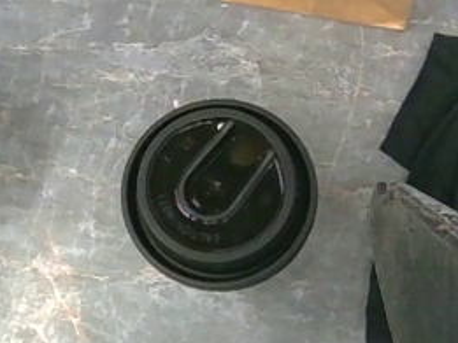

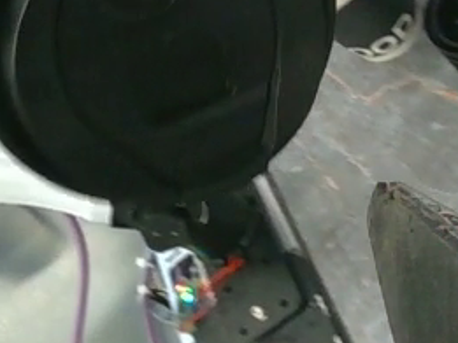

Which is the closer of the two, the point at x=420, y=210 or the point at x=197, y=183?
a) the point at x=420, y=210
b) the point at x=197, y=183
a
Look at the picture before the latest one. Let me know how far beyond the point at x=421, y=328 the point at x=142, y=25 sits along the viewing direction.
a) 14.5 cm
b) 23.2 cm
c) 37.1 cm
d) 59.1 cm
c
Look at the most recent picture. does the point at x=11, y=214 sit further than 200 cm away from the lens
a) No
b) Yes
a
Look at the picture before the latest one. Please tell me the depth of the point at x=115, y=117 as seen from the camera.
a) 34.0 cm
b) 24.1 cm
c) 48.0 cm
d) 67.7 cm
c
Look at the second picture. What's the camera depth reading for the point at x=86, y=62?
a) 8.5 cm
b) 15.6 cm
b
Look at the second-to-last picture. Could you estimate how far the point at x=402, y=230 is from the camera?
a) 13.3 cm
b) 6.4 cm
a
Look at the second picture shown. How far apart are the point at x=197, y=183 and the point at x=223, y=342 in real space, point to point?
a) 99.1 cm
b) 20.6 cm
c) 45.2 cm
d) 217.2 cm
c
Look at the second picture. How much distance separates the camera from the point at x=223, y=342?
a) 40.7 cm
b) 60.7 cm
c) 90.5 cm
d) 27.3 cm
b
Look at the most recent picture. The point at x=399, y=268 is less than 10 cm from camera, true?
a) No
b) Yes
a
